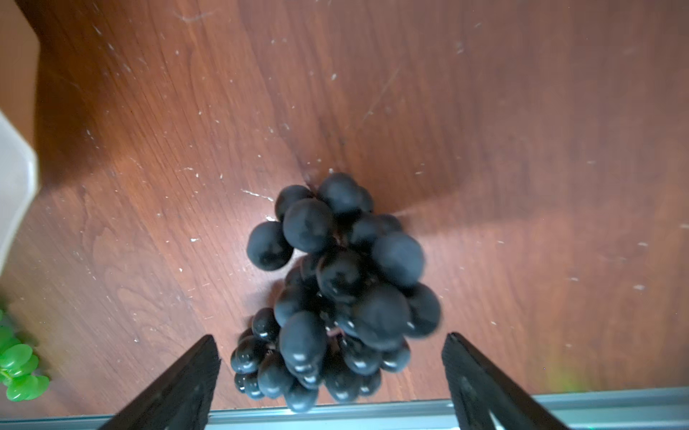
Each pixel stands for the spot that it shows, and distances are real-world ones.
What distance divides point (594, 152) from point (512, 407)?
0.375ft

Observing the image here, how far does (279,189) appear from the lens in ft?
0.447

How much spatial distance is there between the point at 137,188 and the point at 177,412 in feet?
0.418

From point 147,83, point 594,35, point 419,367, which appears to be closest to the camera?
point 594,35

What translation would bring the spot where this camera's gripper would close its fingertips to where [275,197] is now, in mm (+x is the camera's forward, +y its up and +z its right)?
(43, 58, -35)

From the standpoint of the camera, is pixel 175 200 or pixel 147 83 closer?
pixel 147 83

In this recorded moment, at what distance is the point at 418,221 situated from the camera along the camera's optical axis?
0.437ft

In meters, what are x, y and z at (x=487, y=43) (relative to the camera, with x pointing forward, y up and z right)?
(0.101, 0.066, 0.064)

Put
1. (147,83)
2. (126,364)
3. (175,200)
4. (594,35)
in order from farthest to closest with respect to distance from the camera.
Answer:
(126,364)
(175,200)
(147,83)
(594,35)

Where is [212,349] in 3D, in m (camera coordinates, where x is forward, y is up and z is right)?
(0.092, -0.049, -0.047)

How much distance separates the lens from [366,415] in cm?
20.3

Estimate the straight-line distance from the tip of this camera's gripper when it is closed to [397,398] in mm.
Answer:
140

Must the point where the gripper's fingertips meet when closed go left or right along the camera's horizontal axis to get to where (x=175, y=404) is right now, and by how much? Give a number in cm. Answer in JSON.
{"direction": "left", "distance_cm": 4.7}

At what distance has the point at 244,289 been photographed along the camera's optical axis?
168 millimetres

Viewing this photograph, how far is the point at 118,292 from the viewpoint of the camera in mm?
186

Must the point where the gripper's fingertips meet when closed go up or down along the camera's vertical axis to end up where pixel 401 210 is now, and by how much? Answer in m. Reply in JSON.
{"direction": "up", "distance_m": 0.052}

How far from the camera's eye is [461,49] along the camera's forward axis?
0.103 meters

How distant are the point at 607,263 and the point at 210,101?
224 mm

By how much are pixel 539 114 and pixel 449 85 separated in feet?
0.138

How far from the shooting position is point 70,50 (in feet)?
0.404

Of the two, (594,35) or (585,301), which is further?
(585,301)

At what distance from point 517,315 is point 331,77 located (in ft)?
0.548

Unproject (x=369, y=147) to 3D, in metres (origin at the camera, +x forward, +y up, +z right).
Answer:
(0.122, 0.030, 0.017)

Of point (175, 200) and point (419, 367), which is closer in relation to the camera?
point (175, 200)

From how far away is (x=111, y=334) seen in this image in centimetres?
20.7

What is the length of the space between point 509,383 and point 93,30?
21.7 cm

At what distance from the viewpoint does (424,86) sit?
109mm
